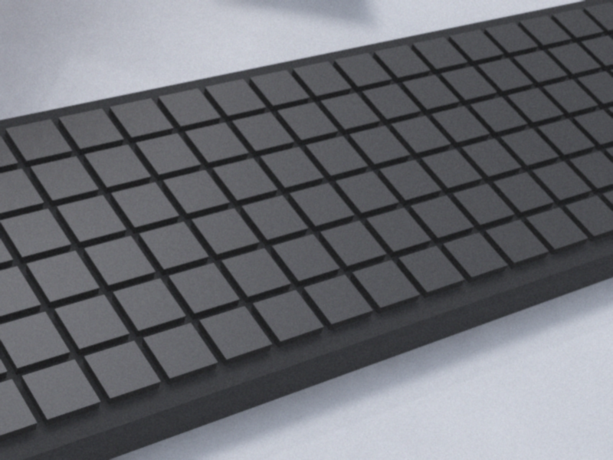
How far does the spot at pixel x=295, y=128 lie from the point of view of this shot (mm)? 485 mm.
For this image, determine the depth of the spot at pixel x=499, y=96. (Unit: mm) 534 mm.
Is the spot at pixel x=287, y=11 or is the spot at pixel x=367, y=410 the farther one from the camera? The spot at pixel x=287, y=11.
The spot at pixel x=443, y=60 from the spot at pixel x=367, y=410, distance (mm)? 169 mm.
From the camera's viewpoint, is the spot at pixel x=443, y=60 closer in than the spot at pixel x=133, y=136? No.
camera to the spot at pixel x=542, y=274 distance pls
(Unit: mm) 467 mm.
